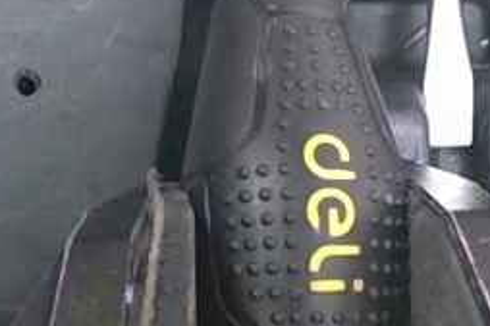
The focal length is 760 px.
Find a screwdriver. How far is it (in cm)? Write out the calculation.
Position in the image: (292, 166)
Endpoints: (197, 94), (374, 81)
Size in pixels = √((374 − 197)² + (94 − 81)²) = 177 px
True size ≈ 2.0 cm
Depth = focal length × true size ÷ size in pixels = 760 × 2.0 ÷ 177 = 8.6 cm
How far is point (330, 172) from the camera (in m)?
0.080
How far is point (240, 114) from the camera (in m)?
0.082
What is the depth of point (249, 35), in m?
0.086
